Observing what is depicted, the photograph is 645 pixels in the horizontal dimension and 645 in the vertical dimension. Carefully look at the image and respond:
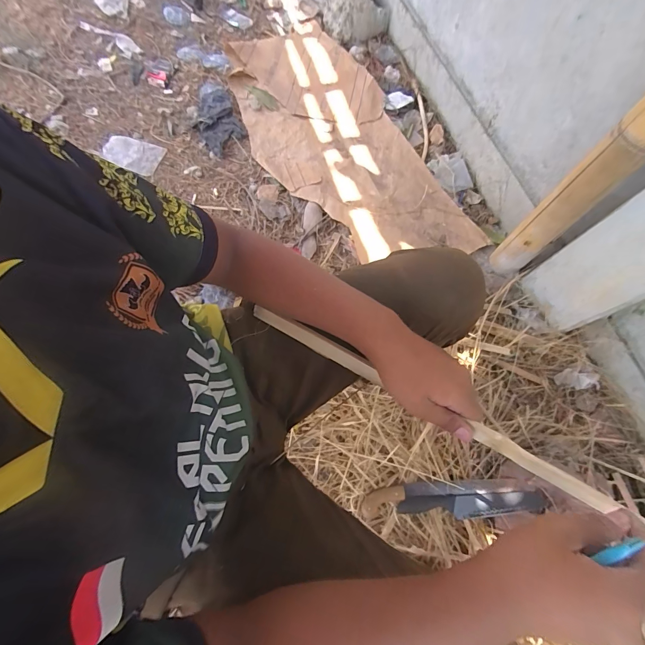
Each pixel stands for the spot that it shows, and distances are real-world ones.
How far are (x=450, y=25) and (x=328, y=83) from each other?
1.384 ft

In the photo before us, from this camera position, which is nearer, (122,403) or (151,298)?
(122,403)

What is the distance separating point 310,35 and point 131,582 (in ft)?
5.41

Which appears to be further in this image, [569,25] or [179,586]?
[569,25]

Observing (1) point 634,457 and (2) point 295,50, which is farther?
(2) point 295,50

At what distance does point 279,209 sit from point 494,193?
0.67m

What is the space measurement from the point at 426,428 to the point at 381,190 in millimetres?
746

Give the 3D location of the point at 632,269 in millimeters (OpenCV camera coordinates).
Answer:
(626, -108, 678)

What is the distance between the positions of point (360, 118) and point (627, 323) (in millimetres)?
1013

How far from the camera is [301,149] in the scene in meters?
1.10

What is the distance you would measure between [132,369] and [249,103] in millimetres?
1188

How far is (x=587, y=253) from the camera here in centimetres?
76.7

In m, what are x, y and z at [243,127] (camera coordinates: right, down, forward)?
(-0.255, -0.633, 1.088)

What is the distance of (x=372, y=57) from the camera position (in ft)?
4.15

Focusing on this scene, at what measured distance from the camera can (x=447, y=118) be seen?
3.766 feet

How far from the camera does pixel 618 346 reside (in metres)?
0.80

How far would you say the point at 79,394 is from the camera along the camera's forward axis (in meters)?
0.19

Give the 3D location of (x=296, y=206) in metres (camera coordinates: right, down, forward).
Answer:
(-0.078, -0.352, 1.015)

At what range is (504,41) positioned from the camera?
873mm

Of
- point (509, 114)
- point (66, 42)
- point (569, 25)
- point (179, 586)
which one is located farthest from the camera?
point (66, 42)

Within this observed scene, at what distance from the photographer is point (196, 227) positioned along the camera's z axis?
34.2 cm

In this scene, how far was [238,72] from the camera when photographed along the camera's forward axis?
1.15 m

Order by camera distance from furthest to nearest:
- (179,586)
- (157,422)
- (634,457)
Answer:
(634,457) → (179,586) → (157,422)
